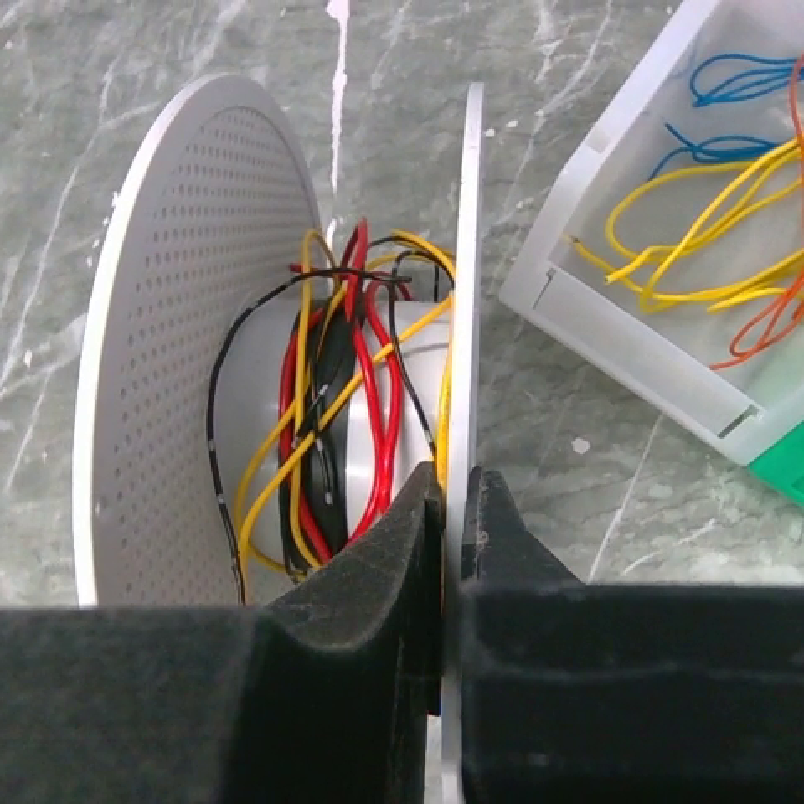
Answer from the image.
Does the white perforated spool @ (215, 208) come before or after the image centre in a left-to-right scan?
Before.

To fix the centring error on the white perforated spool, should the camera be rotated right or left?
Left.

